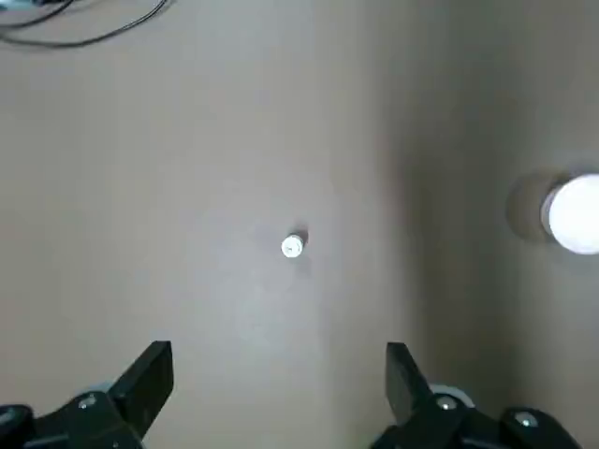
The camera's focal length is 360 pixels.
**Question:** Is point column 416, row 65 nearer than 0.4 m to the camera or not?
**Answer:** no

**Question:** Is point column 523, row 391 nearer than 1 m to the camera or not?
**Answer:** yes

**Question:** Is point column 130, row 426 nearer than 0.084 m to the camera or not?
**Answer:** no

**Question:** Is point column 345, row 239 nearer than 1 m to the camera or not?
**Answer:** yes

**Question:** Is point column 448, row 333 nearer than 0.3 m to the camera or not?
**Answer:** no

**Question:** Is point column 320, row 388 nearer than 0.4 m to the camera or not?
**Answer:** no

